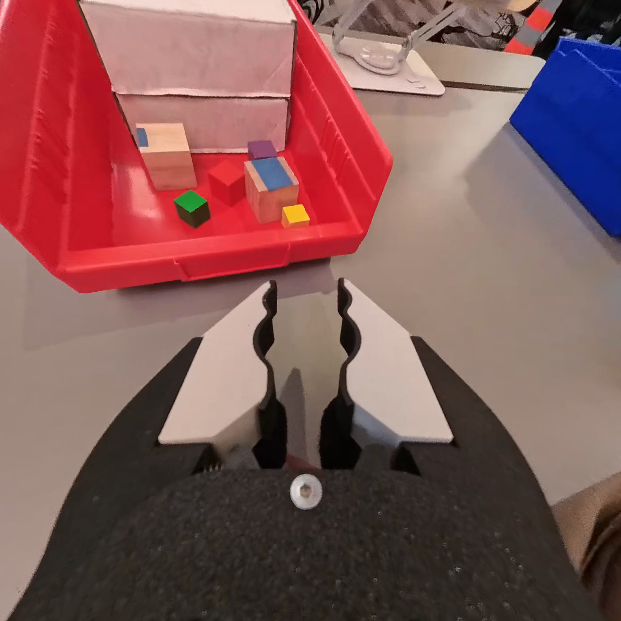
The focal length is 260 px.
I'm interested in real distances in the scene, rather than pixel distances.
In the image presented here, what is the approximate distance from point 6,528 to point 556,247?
0.539 meters

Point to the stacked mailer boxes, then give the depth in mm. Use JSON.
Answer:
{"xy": [201, 72], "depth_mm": 222}

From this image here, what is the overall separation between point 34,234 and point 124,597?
0.174m

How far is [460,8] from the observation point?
1.220 feet

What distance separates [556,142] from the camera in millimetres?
393

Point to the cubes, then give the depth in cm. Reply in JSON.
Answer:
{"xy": [191, 208], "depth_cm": 22.4}

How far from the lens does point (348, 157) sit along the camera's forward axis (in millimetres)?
202

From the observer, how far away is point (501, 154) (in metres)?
0.403

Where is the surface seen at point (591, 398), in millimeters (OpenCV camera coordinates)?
(255, 80, 237)

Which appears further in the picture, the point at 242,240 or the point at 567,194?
the point at 567,194

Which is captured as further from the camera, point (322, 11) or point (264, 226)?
point (322, 11)

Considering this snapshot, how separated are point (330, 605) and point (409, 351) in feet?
0.216

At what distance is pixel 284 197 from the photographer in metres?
0.237

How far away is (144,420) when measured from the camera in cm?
6.6

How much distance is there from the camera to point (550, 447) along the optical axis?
210 millimetres

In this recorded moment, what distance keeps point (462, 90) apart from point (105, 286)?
0.648m

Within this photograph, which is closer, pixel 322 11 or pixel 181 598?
pixel 181 598

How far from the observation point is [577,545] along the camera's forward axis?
0.217 meters

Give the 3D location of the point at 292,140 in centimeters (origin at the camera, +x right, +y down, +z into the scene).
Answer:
(-2.0, -19.2, 29.4)
